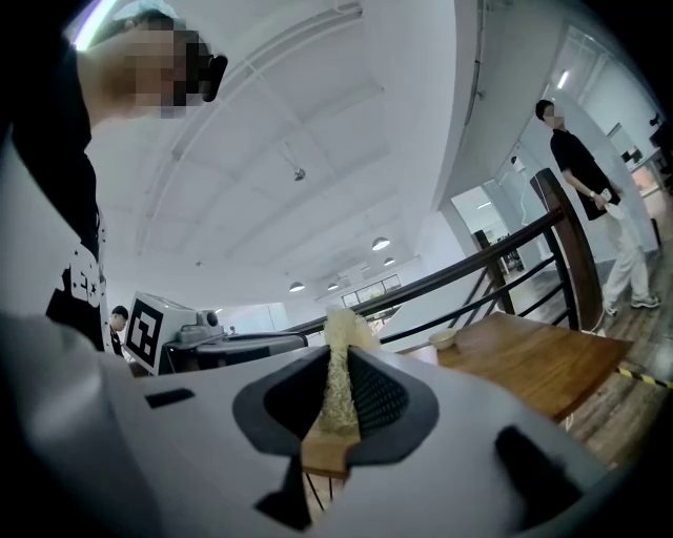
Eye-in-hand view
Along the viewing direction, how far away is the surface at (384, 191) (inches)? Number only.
160.3
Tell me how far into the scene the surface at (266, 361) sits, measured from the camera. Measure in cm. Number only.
7.6
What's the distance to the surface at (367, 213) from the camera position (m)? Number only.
4.767
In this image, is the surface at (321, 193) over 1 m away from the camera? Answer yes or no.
Yes
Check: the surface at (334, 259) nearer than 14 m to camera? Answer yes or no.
Yes
